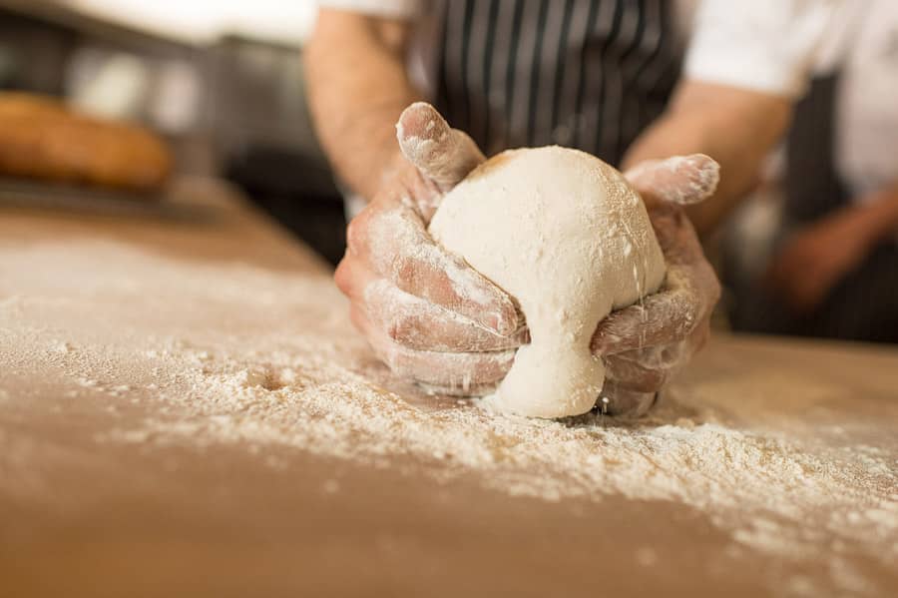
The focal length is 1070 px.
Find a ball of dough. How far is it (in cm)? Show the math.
Location: (554, 263)
Endpoints: (538, 149), (574, 414)
Size in pixels = √((574 − 538)² + (414 − 149)²) = 267 px
True size ≈ 16.0 cm
Distance = focal length × true size ÷ size in pixels = 1070 × 16.0 ÷ 267 = 64.1 cm
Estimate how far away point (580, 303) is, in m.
0.626
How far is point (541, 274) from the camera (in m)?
0.630
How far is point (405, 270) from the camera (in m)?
0.639
